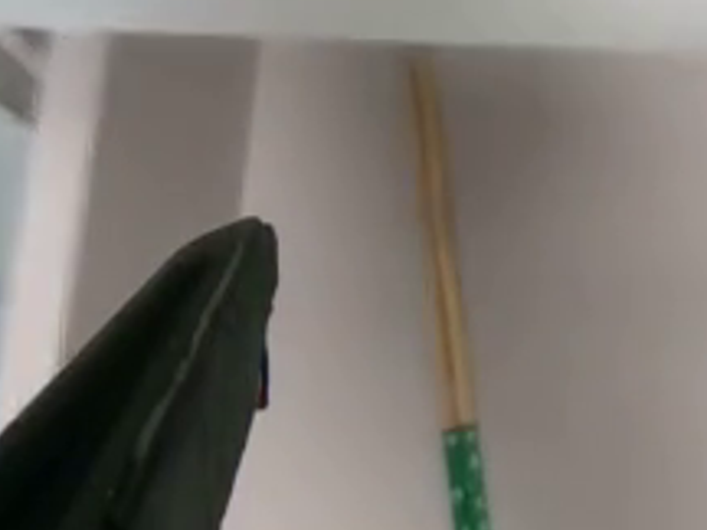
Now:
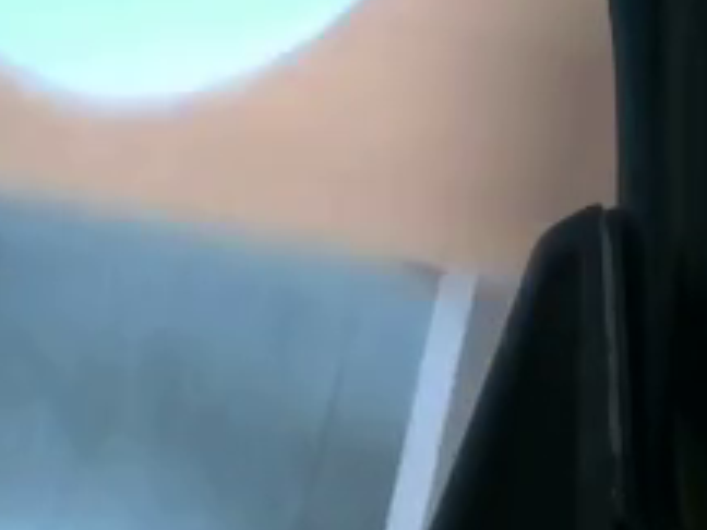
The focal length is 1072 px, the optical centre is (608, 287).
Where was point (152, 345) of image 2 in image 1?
out of view
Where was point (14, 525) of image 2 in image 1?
out of view
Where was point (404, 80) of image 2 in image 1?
out of view
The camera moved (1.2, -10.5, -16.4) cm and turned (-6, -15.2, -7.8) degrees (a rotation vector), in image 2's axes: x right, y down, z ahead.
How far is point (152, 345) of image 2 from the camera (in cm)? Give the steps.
Same point in image 1: out of view, so can't triangulate
Estimated depth ≈ 107.5 cm
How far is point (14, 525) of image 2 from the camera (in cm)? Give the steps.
Same point in image 1: out of view, so can't triangulate
Estimated depth ≈ 110.6 cm
